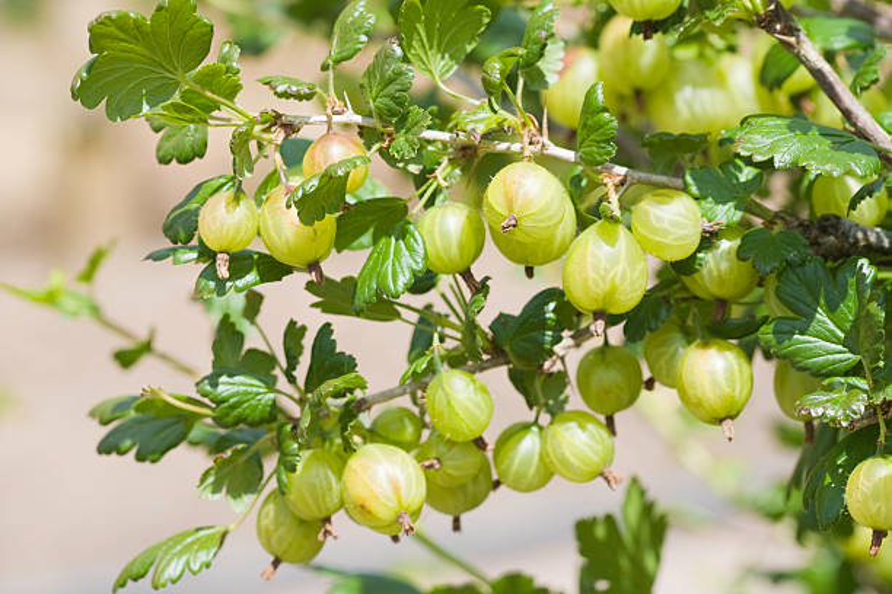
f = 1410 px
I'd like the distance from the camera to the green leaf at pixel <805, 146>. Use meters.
0.295 metres
